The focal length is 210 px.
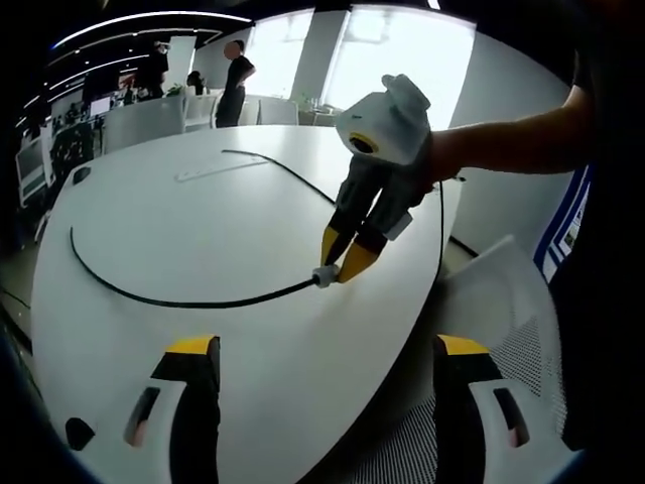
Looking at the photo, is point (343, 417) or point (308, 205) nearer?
point (343, 417)

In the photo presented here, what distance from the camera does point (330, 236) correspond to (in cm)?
22.7

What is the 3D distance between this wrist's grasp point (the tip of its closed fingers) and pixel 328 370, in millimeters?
118

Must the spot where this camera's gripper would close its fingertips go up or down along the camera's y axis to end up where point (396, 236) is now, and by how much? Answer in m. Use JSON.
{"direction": "up", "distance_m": 0.066}

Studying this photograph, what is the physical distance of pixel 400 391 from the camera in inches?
8.24

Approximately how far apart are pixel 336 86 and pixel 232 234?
3.06 metres

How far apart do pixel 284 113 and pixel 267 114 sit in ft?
0.67

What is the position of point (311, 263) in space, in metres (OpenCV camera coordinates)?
(-0.022, 0.031, 0.329)

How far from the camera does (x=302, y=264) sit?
323mm

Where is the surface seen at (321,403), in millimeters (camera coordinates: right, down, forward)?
(-4, 161, 171)

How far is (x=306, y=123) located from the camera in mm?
2411

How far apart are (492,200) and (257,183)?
2392 millimetres

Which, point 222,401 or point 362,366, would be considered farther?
point 362,366

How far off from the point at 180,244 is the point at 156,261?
0.05 metres

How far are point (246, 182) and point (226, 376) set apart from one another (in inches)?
17.64

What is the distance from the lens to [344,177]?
66.8 centimetres

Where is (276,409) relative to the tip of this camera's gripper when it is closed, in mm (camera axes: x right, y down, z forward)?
(-51, 101, 40)

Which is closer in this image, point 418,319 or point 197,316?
point 197,316

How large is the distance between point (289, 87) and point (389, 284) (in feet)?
12.28

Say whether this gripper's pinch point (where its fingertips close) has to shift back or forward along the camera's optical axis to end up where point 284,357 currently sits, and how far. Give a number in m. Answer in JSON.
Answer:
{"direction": "forward", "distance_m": 0.088}

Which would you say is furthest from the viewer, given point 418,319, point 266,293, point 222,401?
point 418,319

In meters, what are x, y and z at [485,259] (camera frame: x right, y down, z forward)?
(0.297, 0.029, 0.316)

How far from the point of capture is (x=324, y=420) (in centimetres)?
15.6

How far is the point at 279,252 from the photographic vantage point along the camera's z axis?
330mm

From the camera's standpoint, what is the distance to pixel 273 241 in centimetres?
34.6

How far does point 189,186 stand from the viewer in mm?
423

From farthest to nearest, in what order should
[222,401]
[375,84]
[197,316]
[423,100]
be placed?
1. [375,84]
2. [197,316]
3. [222,401]
4. [423,100]
